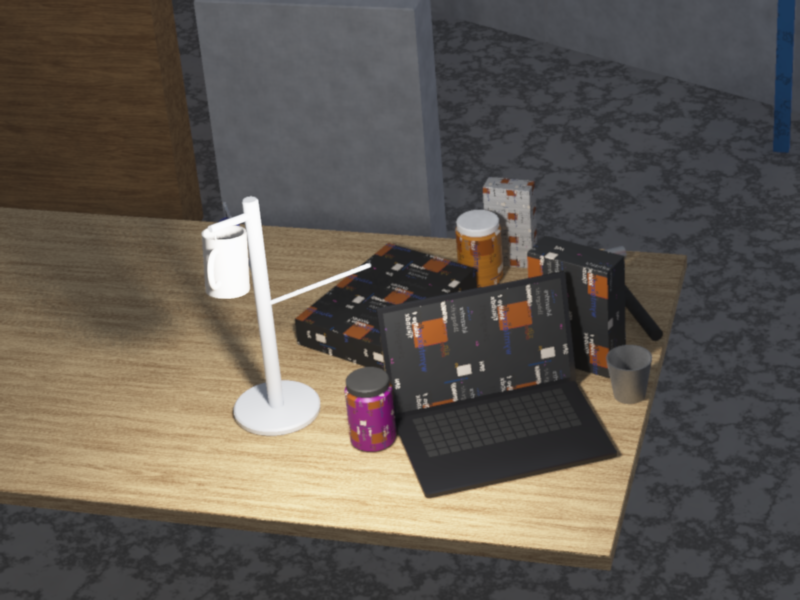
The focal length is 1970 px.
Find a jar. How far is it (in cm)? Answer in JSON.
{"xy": [370, 409], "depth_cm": 321.8}
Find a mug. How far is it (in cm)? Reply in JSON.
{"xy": [226, 262], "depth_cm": 314.1}
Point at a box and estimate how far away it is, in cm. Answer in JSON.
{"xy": [378, 285], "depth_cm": 360.0}
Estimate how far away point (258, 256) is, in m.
3.207
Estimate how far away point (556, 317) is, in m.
3.333
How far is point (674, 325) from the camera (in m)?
5.116
